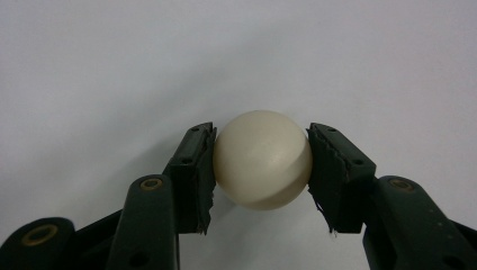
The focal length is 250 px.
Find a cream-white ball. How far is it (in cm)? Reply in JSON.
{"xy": [262, 159], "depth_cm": 7.5}
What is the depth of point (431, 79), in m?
0.16
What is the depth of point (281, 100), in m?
0.15
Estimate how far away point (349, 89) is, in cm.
15.8
